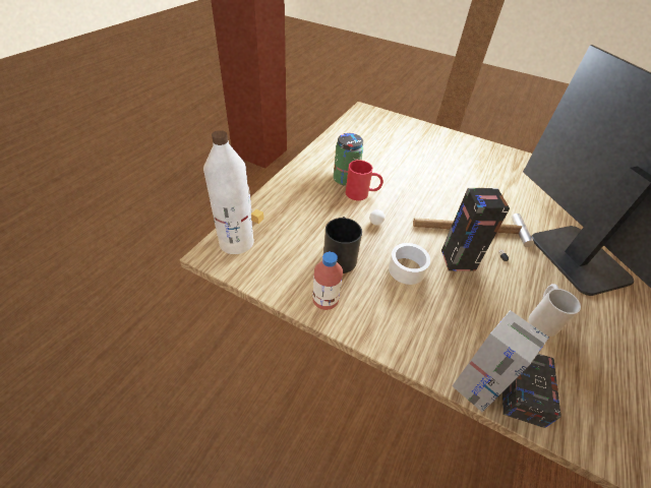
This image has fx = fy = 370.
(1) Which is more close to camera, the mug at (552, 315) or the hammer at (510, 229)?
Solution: the mug
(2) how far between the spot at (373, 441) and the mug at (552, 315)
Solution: 101.1 cm
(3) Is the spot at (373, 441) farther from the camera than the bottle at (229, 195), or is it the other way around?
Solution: the spot at (373, 441)
